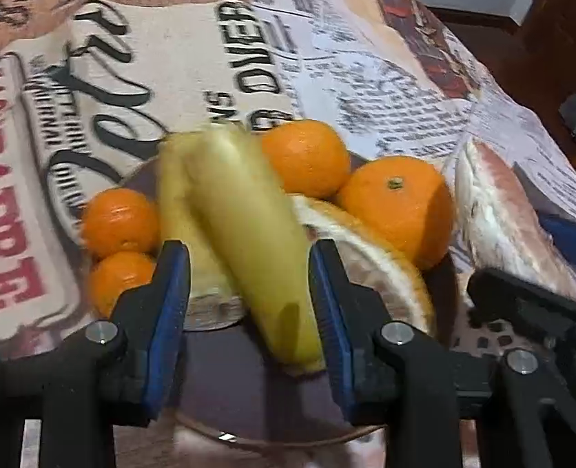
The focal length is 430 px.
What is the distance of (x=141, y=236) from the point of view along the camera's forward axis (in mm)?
183

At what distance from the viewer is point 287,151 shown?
21.2cm

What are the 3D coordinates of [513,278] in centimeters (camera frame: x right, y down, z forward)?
(7.8, 1.9, 13.3)

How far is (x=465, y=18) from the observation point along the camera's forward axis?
1.856 m

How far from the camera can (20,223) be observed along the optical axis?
20.2 cm

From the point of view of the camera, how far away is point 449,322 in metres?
0.209

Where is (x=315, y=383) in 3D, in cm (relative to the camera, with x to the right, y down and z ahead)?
(1.4, 7.1, 19.2)

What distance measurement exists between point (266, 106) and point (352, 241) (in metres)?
0.174

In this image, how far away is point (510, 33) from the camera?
197.9cm

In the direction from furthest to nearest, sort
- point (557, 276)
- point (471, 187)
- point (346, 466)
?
point (346, 466) → point (471, 187) → point (557, 276)

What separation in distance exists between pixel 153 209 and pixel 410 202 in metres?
0.125

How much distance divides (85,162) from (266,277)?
15.3 centimetres

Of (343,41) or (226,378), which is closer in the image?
(226,378)

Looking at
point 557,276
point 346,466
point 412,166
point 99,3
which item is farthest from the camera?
point 99,3

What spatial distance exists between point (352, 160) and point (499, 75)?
1.820 metres

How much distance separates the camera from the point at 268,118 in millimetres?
313

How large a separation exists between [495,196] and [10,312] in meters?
0.216

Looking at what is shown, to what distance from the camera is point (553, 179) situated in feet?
1.130

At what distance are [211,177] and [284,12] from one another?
0.315 metres

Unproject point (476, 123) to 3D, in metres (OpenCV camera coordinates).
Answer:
(0.176, -0.094, 0.355)

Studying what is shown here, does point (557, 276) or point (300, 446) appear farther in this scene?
point (300, 446)

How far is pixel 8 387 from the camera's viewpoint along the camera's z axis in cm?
6.6

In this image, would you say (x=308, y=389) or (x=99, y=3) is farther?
(x=99, y=3)
